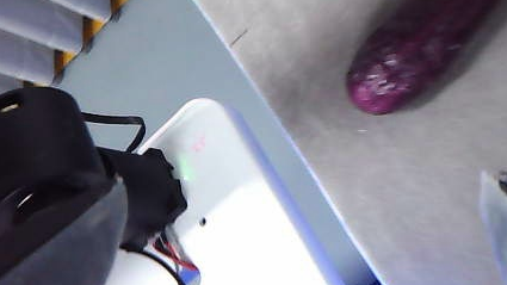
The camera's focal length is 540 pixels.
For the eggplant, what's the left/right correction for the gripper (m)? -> right by 0.073
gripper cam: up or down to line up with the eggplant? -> up
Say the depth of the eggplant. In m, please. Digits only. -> 0.291
